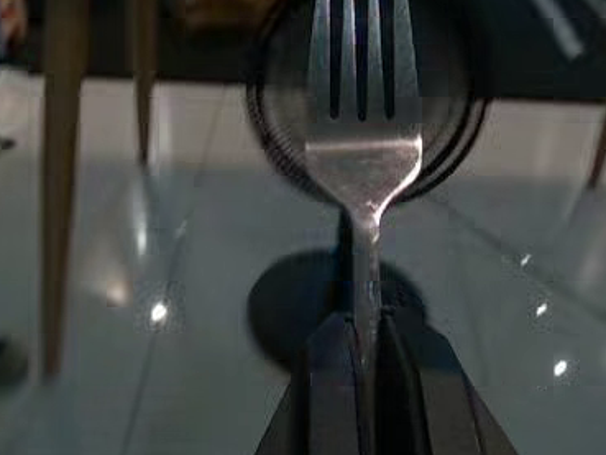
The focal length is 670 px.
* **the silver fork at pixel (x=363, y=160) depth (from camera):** 12.0 cm
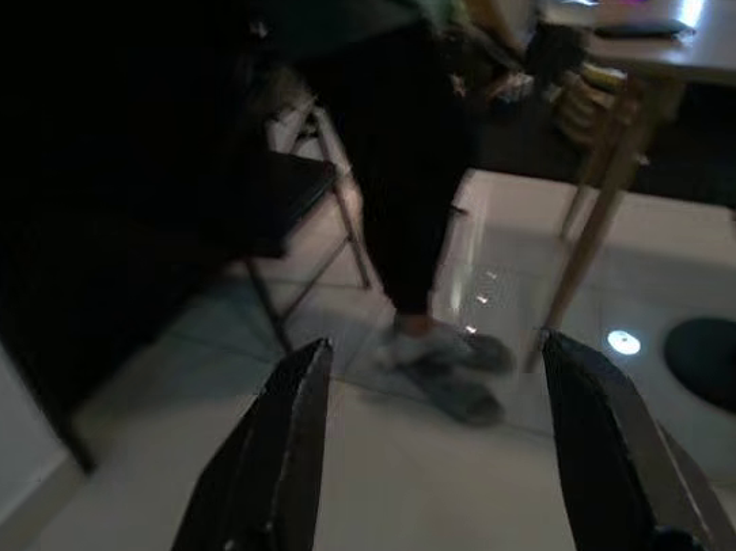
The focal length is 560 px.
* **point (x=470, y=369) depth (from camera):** 116.8 cm
